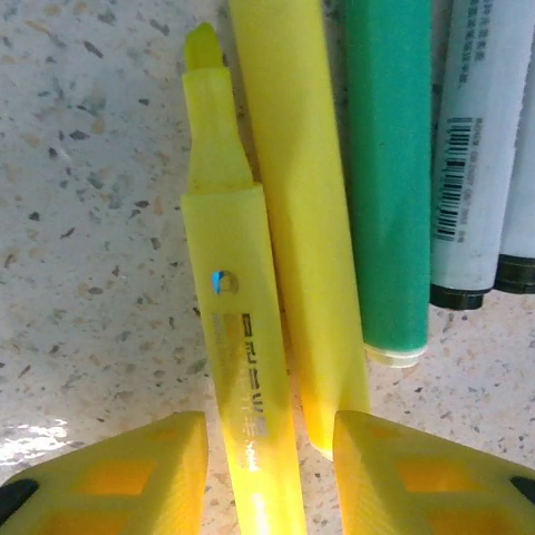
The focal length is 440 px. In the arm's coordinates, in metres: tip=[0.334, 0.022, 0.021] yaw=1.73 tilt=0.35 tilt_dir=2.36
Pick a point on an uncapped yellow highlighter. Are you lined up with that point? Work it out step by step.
Uncapped yellow highlighter: at (235, 334)
Spot straight below the gripper: (271, 434)
Offset right in the image ≈ -0.008 m
Offset up in the image ≈ 0.026 m
Image right, in the arm's axes = (cos(yaw), sin(yaw)) = (cos(1.73), sin(1.73)) = (-0.159, 0.987)
Image up, in the arm's axes = (-sin(yaw), cos(yaw)) = (-0.987, -0.159)
Move = offset right × image right + offset up × image up = -0.008 × (-0.159, 0.987) + 0.026 × (-0.987, -0.159) = (-0.024, -0.012) m
New position = tip + move = (0.334, 0.022) + (-0.024, -0.012) = (0.310, 0.010) m
Length of the move = √((-0.024)² + (-0.012)²) = 0.027 m
Lined up (within 0.02 m)? 0.027 ≥ 0.02, so no
